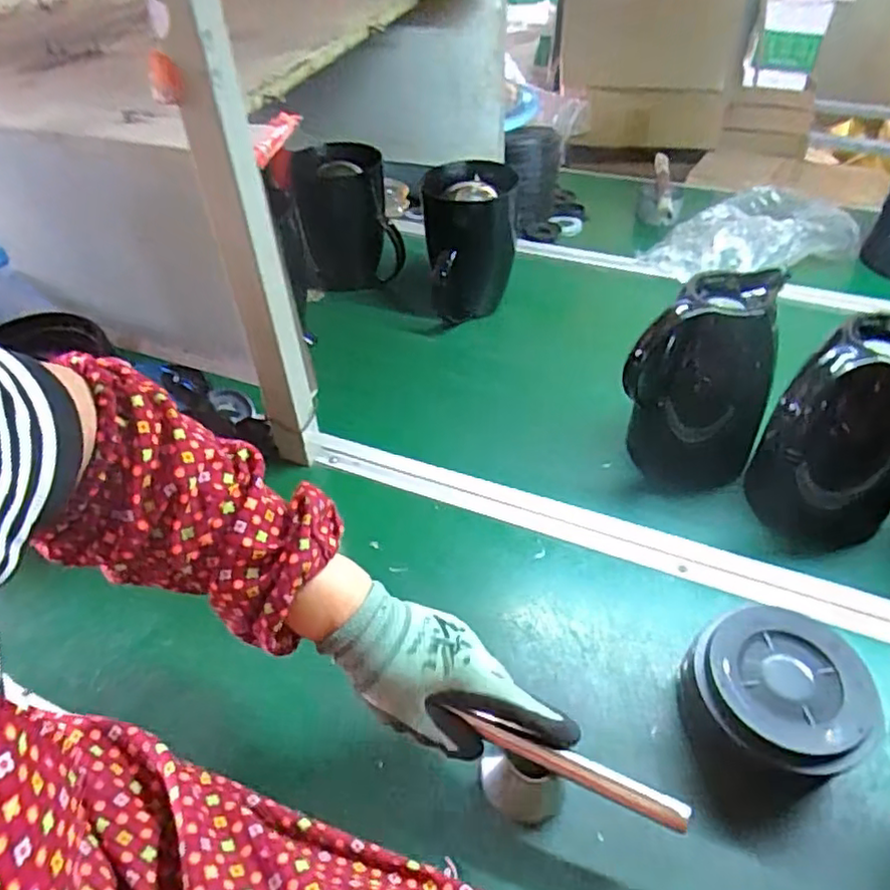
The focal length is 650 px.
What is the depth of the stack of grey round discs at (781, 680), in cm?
48.4
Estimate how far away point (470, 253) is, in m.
0.83
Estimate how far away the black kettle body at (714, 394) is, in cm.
65.2
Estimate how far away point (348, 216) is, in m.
0.88
